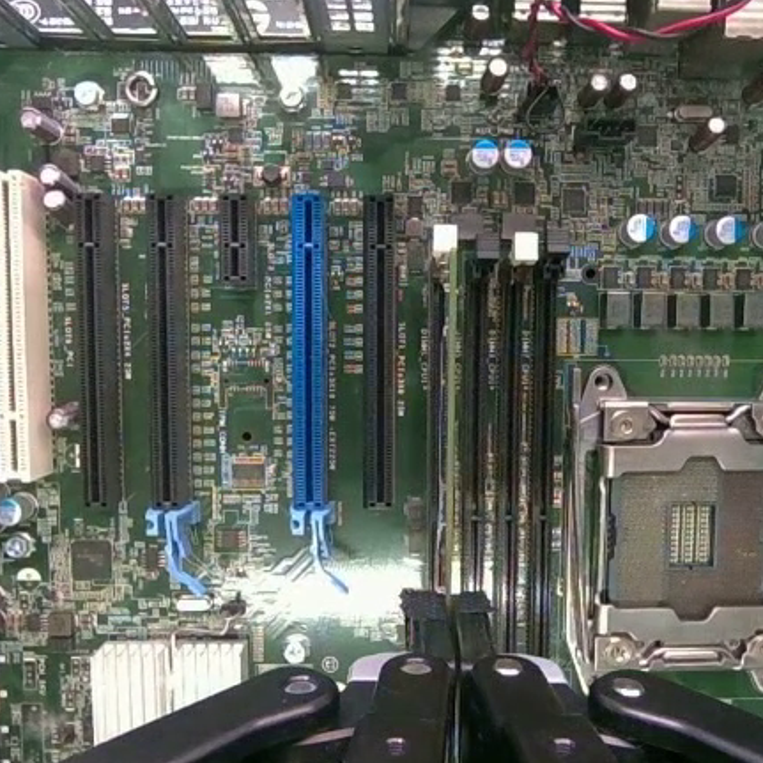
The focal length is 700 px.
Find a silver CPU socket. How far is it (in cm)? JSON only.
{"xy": [693, 530], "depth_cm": 21.4}
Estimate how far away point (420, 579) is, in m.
0.21
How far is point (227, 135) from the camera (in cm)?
20.4
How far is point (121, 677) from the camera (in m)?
0.20
